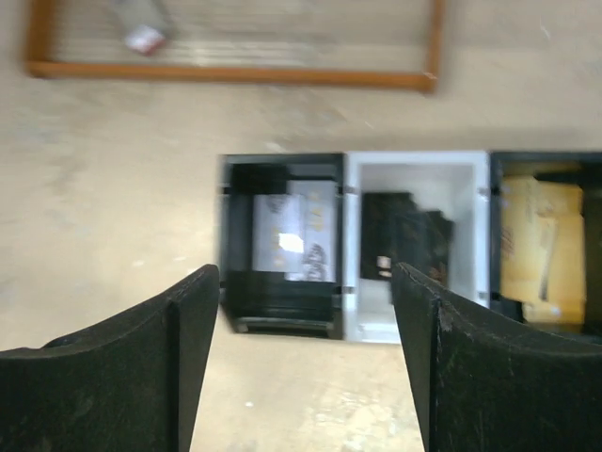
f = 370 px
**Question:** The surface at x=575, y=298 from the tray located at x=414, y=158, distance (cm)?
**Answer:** About 21.5 cm

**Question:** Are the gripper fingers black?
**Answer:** Yes, they are.

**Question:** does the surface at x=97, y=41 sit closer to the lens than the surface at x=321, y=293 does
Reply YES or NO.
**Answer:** NO

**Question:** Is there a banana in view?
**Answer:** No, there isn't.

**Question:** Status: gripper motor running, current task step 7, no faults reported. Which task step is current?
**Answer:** The current task step is 7.

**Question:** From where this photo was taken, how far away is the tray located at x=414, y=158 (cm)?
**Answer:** About 32.6 cm

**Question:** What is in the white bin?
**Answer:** Dark, black items.

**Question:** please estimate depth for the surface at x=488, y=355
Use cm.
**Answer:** About 7.0 cm

